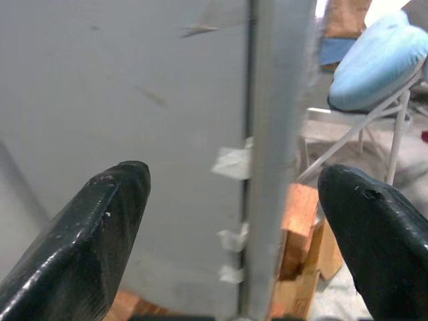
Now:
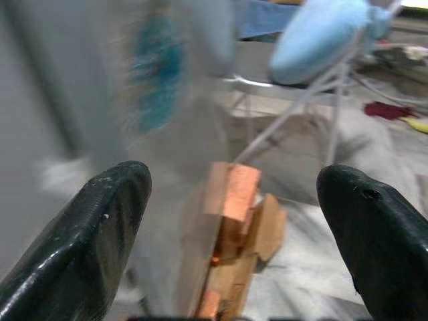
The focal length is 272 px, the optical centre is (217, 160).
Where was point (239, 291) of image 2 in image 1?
[302, 308]
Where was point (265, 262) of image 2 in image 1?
[327, 281]
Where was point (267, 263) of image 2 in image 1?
[329, 282]
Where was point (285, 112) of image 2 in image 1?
[343, 138]
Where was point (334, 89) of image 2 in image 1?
[394, 114]
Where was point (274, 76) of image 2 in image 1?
[333, 102]
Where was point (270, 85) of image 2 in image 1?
[328, 111]
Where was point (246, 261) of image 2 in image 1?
[307, 277]
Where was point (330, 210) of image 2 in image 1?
on the gripper
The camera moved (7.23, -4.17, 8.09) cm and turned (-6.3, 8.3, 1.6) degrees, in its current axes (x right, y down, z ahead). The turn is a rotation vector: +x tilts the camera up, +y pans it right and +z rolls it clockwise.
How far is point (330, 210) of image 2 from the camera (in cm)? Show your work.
In image 1: it moves with the camera, so can't triangulate
Depth ≈ 9.4 cm
